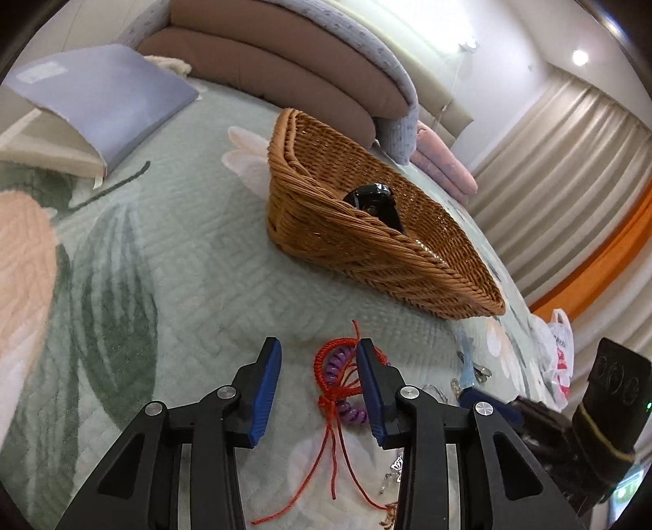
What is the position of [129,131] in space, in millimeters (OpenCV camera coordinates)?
(-156, -121, 133)

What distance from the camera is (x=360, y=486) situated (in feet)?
0.323

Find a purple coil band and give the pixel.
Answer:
(355, 414)

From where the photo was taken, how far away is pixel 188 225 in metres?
0.142

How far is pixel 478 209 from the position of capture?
1.850 meters

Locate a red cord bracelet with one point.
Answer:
(321,358)

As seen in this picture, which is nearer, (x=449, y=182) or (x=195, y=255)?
(x=195, y=255)

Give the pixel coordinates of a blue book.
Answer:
(102, 106)

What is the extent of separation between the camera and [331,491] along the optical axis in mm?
90

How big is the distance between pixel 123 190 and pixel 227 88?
1.390 feet

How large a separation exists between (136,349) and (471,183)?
1684 mm

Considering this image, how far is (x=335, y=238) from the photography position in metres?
0.145

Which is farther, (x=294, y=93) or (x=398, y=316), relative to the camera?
(x=294, y=93)

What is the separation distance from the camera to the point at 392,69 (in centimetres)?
43.0

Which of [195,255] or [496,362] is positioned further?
[496,362]

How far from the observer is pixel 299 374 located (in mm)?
127

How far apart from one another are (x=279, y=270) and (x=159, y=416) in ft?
0.385

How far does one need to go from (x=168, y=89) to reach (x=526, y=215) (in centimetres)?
216.5

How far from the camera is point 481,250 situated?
32.00 inches

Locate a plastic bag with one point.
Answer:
[559, 359]

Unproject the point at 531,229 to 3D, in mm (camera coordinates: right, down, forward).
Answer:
(1582, -372, 1370)
